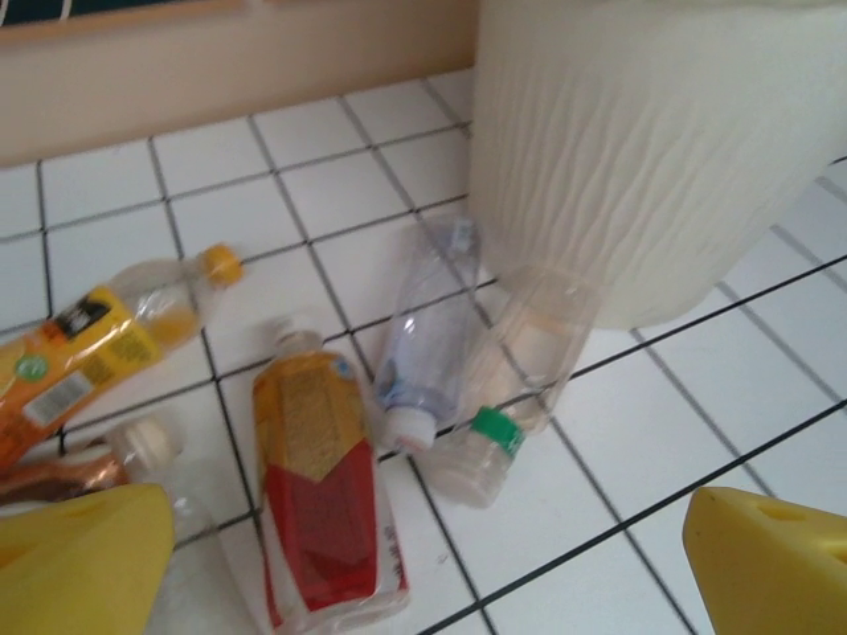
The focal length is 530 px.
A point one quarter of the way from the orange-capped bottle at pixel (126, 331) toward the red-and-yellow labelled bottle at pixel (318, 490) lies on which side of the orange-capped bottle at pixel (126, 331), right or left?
Right
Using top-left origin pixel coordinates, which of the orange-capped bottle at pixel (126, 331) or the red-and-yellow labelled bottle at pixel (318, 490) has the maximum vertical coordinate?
The red-and-yellow labelled bottle
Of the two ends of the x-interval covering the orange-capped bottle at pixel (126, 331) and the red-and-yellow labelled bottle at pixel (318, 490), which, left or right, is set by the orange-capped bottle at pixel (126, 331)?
Left
